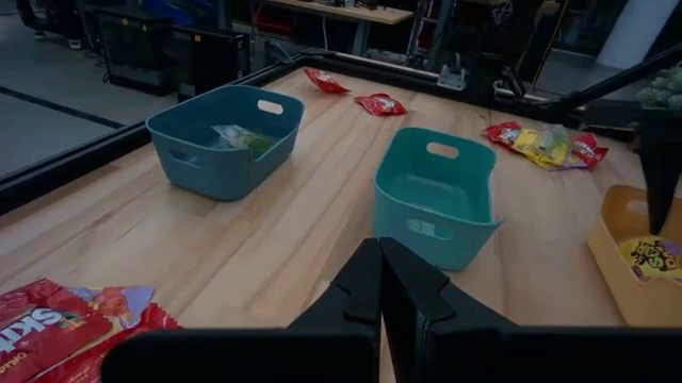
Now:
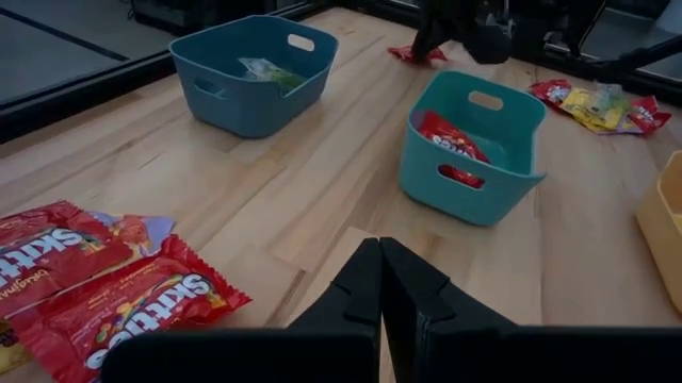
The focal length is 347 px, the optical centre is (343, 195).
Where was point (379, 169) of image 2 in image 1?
[349, 221]
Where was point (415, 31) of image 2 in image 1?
[378, 85]
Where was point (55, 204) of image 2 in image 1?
[35, 283]
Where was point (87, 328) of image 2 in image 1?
out of view
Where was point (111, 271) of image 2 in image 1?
[91, 347]
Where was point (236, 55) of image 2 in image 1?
[209, 124]
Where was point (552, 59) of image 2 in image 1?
[502, 103]
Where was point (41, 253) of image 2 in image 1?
[20, 336]
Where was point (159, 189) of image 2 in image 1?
[138, 259]
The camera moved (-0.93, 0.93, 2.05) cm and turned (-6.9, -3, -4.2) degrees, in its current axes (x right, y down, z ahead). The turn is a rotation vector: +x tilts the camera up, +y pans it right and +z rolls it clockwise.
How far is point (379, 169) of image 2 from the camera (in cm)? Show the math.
In image 1: (349, 221)
Lens distortion: small
With the camera's turn undone = (349, 221) rotated by (6.9, 3, 4.2) degrees = (367, 180)
Disparity in x = 367 − 379 = -12 px
Pixels from centre = 367 − 343 = 24 px
Depth = (focal length × move right − pixels from centre × move ahead) / disparity = (347 × (-0.93) − 24 × 2.05) / (-12) = (-322.71 − 49.2) / (-12) = -371.91 / (-12) = 31.0 cm
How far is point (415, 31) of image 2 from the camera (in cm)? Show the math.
In image 1: (378, 85)
Lens distortion: small
With the camera's turn undone = (378, 85) rotated by (6.9, 3, 4.2) degrees = (409, 40)
Disparity in y = 40 − 31 = 9 px, too small to triangulate
Depth ≈ 64.0 cm
